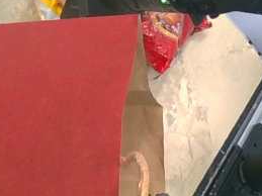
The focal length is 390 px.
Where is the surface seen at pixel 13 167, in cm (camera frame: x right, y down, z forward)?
(-6.3, 3.8, 21.7)

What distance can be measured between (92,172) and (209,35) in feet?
1.80

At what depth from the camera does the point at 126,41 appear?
26.0cm

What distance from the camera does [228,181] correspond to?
1.897 ft

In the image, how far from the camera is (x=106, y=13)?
0.42 m

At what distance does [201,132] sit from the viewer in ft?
1.99

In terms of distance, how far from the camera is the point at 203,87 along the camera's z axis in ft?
2.12

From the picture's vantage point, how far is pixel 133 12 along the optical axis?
412mm

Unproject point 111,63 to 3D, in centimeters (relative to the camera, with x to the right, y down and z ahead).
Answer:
(-1.1, -2.1, 25.0)

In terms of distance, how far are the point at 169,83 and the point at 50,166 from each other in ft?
1.37

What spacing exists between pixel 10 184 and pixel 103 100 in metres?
0.07

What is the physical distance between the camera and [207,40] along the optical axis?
2.285ft

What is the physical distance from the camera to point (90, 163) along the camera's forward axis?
204mm

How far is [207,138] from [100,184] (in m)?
0.44

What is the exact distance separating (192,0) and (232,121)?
351mm

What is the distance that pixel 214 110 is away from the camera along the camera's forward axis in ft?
2.10

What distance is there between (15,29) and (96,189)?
0.15 metres

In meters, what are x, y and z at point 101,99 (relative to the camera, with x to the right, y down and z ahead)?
(-0.016, 0.001, 0.231)
